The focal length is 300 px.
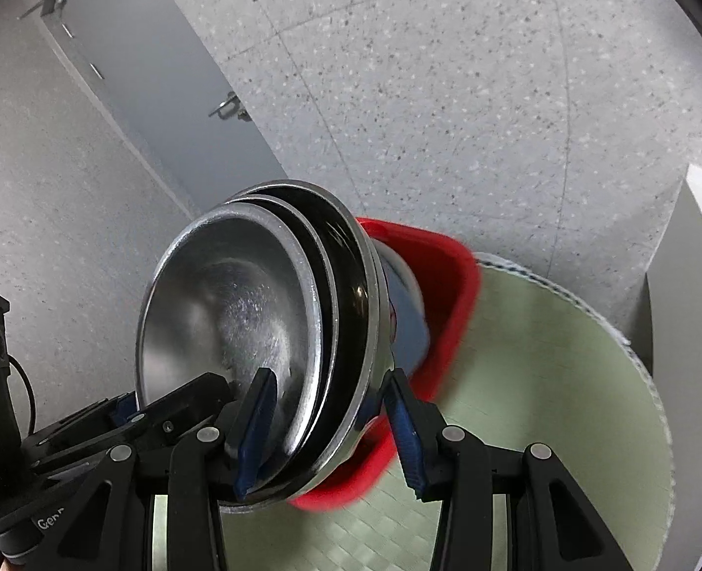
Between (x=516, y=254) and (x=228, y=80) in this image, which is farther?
(x=516, y=254)

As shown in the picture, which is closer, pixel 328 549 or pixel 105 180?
pixel 328 549

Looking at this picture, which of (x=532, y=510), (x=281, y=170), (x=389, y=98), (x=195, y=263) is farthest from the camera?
(x=281, y=170)

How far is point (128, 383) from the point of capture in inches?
53.87

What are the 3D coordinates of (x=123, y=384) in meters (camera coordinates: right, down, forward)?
(-1.326, 0.575, 1.330)

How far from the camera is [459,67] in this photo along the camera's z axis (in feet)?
1.493

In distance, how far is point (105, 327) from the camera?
1.209m

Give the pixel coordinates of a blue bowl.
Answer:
[408, 319]

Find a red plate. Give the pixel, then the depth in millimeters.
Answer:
(442,278), 236 millimeters

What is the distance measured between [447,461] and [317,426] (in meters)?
0.043

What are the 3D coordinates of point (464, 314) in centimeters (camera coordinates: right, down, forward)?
(7.3, 1.8, 18.6)

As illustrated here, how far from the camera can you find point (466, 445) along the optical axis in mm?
66

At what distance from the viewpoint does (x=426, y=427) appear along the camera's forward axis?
77 mm

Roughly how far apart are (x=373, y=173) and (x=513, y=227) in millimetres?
414

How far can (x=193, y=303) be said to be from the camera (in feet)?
0.466

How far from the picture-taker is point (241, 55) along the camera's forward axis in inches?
22.82

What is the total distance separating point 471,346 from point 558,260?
0.712m

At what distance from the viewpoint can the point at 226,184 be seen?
1.231 m

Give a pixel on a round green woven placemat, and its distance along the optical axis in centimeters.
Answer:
[555,392], 19.5 centimeters

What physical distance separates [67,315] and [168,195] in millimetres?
866
